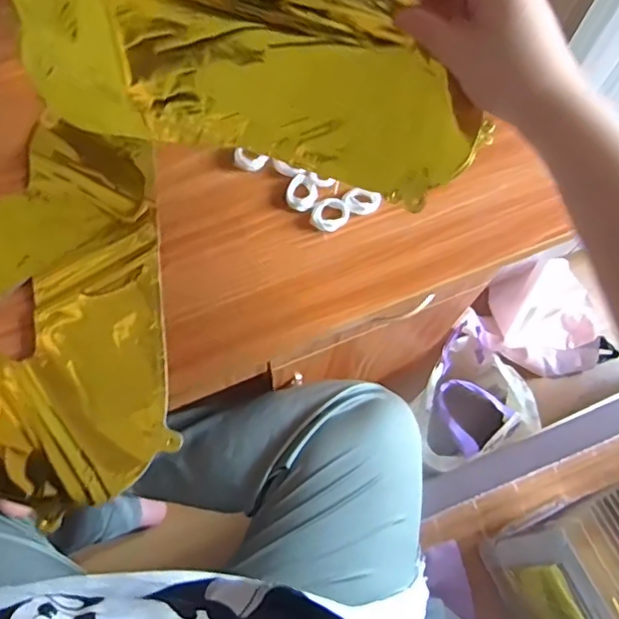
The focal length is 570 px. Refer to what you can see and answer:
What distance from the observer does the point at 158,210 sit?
502 millimetres

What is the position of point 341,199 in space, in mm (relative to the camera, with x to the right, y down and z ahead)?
(29, -100, 512)

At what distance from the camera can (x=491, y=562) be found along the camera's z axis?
0.709 meters

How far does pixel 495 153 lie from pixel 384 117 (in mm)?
174

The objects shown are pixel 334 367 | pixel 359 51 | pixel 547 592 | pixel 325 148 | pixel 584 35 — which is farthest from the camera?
pixel 334 367

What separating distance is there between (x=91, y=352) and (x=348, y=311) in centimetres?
21.6

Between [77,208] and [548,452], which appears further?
[548,452]

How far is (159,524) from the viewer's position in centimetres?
111.7

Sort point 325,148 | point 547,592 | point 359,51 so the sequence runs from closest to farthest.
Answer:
point 359,51 < point 325,148 < point 547,592

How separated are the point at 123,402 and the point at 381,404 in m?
0.309

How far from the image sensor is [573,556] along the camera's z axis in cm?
61.1

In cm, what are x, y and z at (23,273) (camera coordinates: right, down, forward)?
(-24.1, -3.1, 47.7)

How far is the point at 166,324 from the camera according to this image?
473 mm

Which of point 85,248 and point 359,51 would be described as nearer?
point 359,51

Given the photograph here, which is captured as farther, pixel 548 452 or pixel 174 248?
pixel 548 452

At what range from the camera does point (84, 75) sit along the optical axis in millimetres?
449

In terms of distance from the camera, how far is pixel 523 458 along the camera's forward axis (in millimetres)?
785

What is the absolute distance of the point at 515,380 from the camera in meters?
1.047

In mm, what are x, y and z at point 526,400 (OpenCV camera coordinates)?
(405, 170, 1054)

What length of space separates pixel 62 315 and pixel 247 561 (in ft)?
1.086

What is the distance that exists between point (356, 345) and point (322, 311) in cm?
25.8

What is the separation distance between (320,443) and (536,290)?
59.5cm

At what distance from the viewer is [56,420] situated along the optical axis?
0.442 m
